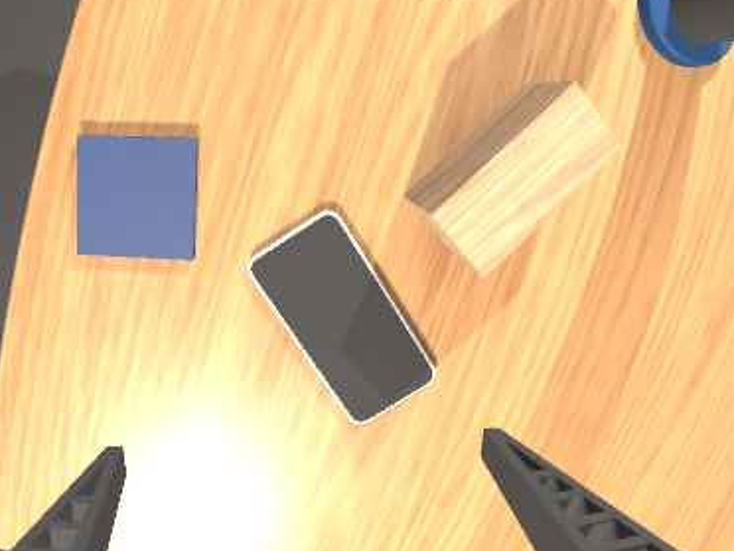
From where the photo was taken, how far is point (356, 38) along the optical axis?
423 mm

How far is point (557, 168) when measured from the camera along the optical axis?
38.2cm

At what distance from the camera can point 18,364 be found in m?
0.445

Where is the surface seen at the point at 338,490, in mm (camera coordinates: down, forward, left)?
(175, 510, 20)

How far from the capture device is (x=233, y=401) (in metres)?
0.477

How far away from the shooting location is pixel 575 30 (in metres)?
0.443

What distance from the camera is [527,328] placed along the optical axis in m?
0.496

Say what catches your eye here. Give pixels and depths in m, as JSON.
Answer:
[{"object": "block", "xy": [513, 172], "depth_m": 0.378}, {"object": "tile", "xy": [137, 196], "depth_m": 0.419}, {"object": "phone", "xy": [342, 316], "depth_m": 0.463}]

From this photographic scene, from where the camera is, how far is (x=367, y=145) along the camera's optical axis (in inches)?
17.44

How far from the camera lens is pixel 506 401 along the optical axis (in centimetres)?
51.0
